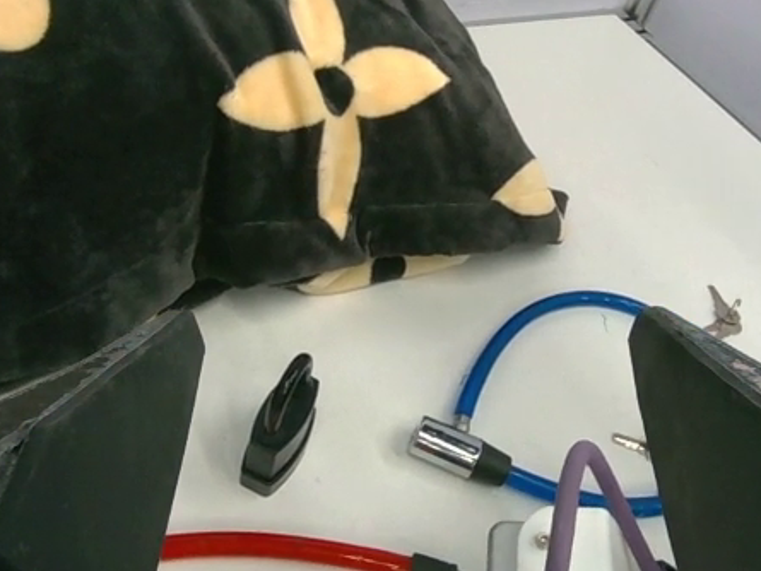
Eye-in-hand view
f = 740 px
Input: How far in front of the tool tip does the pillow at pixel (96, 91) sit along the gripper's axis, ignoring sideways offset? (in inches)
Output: 8.1 in
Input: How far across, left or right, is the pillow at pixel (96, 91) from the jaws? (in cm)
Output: Left by 15.9 cm
